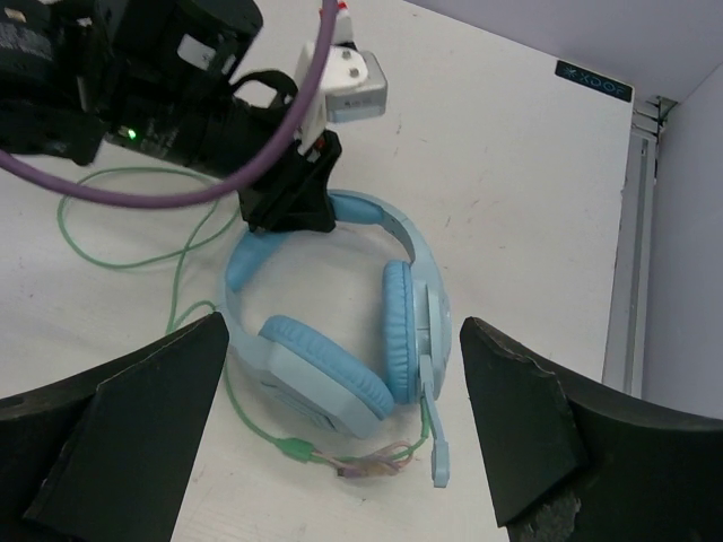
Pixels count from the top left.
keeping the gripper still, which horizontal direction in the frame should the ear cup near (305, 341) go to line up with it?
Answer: Right
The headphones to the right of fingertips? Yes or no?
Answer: No
